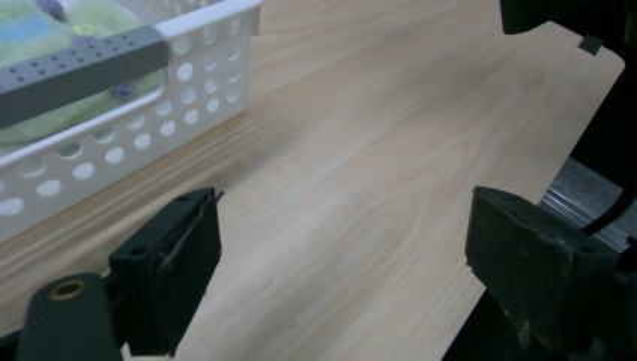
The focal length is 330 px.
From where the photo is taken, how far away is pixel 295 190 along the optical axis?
19.5cm

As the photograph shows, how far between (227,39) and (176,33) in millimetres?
42

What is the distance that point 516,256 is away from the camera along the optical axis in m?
0.075

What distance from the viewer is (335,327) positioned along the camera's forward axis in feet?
0.503

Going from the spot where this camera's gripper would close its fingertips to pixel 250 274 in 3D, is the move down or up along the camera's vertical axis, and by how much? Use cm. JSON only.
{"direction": "down", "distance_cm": 3.9}

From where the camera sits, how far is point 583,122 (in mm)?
295

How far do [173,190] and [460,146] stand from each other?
0.658 ft

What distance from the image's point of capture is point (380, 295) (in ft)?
0.546

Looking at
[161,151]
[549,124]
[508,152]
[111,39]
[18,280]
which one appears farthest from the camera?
[549,124]

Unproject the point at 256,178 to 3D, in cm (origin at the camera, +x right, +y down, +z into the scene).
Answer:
(-3.7, -0.2, 19.5)

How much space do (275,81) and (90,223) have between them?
0.155m

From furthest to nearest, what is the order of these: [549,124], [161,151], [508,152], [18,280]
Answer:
1. [549,124]
2. [508,152]
3. [161,151]
4. [18,280]

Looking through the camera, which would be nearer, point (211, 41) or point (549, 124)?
point (211, 41)

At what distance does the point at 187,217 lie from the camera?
0.079 m

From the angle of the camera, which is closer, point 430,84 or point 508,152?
point 508,152

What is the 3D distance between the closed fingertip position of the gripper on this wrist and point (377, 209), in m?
0.089

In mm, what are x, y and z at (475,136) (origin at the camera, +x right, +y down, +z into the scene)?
(124, -35, 256)

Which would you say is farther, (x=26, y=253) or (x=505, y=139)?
(x=505, y=139)

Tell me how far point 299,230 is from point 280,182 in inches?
1.33

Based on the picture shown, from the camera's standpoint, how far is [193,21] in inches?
5.32

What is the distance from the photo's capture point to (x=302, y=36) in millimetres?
296

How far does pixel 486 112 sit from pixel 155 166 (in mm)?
259

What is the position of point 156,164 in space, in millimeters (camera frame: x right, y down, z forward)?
(-94, -9, 188)

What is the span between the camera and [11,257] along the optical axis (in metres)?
0.145

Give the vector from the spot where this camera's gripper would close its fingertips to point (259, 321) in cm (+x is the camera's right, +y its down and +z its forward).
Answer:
(-3.7, 5.7, 3.5)

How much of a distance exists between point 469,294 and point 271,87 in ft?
0.623

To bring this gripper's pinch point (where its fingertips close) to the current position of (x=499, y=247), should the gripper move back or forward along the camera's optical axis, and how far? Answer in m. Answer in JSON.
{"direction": "back", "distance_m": 0.034}
